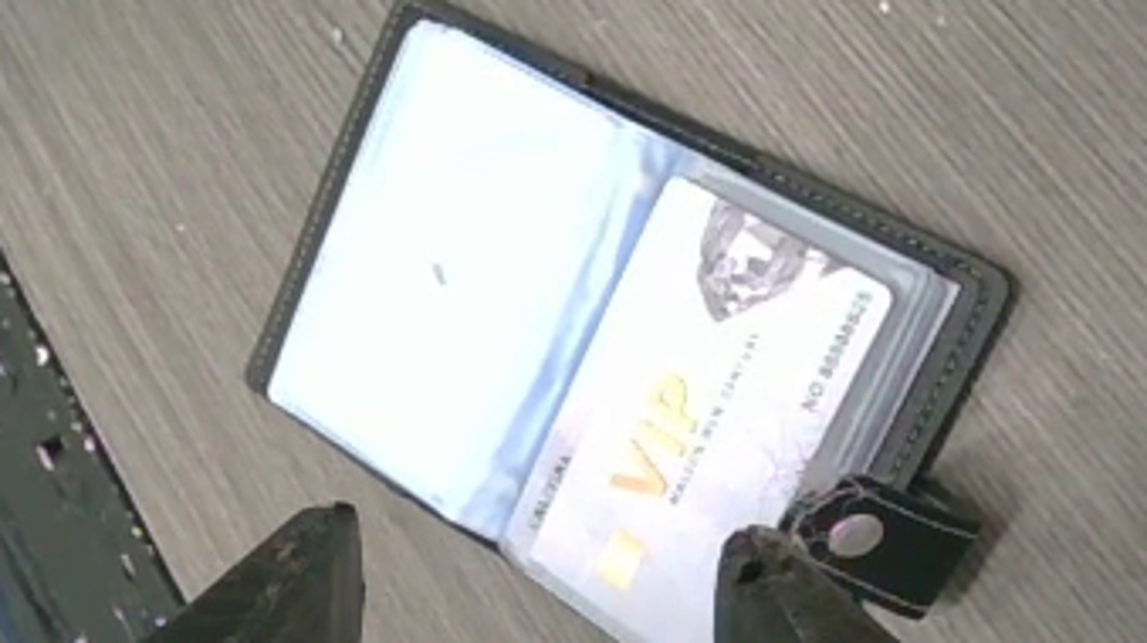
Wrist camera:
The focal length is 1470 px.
Question: The card holder located at x=624, y=336: how wide?
(A) 0.050 meters
(B) 0.025 meters
(C) 0.099 meters
Answer: C

Question: From the camera, how far is the card holder located at x=624, y=336?
(A) 0.685 meters
(B) 0.298 meters
(C) 0.452 meters
Answer: B

